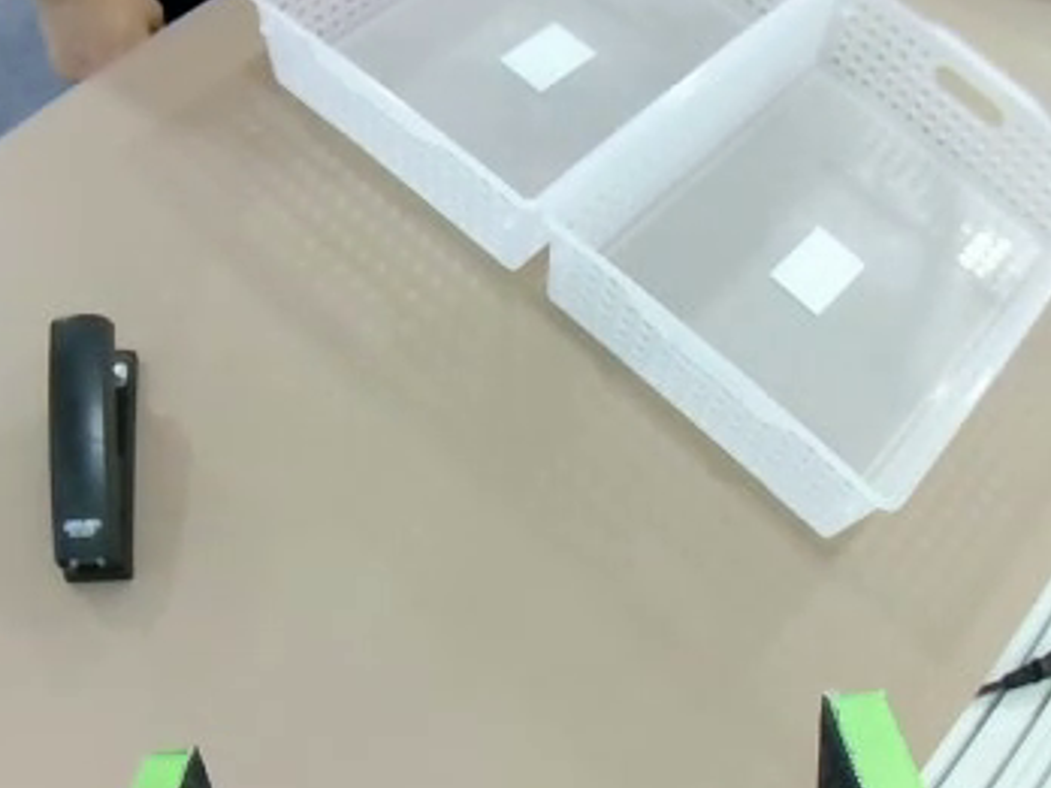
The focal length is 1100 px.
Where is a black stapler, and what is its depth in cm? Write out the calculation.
Position in the image: (89, 375)
Opposite edges: (93, 315), (93, 578)
Size in the image = 578 - 315 = 263 px
True size ~ 12.0 cm
Depth = focal length * true size / size in the image = 1100 * 12.0 / 263 = 50.2 cm
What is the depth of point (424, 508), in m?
0.52
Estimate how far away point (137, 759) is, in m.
0.46
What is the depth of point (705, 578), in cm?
51.2
